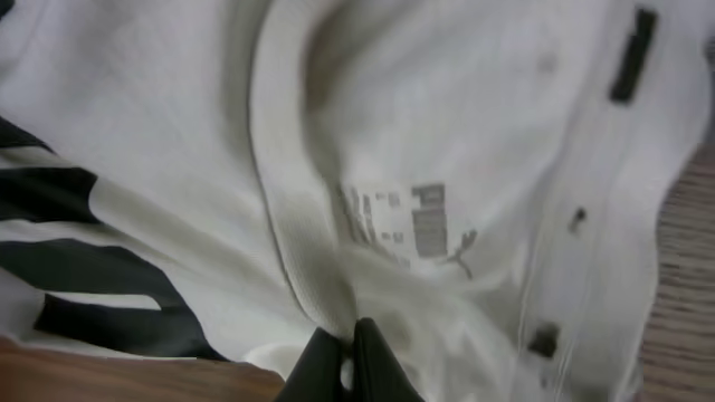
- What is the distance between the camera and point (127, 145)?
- 12.7 cm
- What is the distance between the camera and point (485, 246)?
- 11.9 cm
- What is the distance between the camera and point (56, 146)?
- 13.7 cm
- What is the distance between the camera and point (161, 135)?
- 12.1 cm
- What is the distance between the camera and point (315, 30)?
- 9.8 cm
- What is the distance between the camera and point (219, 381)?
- 19.1 cm
